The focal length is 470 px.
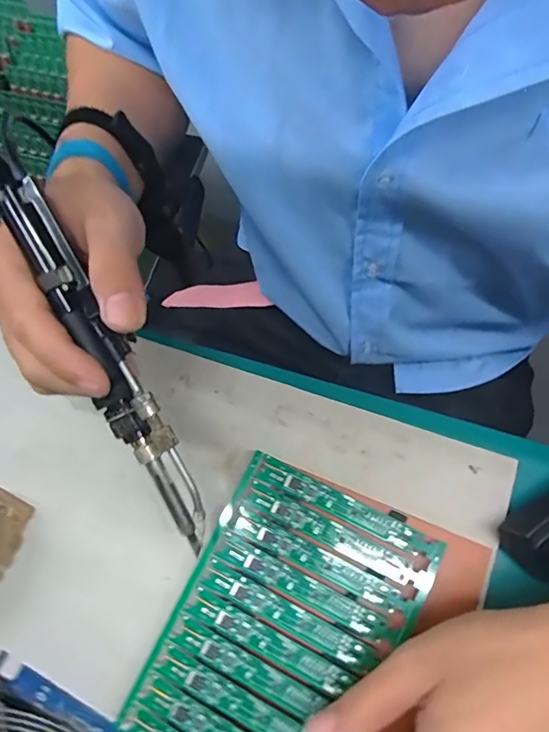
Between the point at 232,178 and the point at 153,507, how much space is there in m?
0.237

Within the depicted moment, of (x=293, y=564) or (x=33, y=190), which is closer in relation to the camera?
(x=33, y=190)

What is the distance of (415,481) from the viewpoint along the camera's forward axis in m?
0.273

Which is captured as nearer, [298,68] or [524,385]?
[298,68]

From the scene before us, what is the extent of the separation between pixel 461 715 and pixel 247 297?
0.434 m

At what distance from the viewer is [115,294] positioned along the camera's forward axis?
21.4 cm

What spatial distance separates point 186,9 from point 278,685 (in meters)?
0.363

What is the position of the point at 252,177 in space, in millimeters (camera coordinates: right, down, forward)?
(-15, -131, 343)

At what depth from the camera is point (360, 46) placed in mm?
240

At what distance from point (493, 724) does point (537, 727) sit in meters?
0.017

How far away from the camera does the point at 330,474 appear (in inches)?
11.15

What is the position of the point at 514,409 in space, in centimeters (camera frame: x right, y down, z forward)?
(25.4, 4.8, 48.9)

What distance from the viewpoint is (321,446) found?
292mm

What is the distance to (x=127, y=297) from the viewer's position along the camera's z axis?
0.216m

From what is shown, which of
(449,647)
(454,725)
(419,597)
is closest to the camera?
(454,725)

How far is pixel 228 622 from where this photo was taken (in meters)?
0.250

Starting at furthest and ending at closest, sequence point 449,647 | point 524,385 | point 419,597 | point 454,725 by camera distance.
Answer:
point 524,385 → point 419,597 → point 449,647 → point 454,725

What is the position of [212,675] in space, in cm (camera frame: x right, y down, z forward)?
(-3.3, 16.8, 24.1)

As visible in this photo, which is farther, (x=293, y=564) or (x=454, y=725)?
(x=293, y=564)

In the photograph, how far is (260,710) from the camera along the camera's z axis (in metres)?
0.233

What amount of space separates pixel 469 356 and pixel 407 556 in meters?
0.274

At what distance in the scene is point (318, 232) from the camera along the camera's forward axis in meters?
0.364

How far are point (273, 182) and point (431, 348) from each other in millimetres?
213
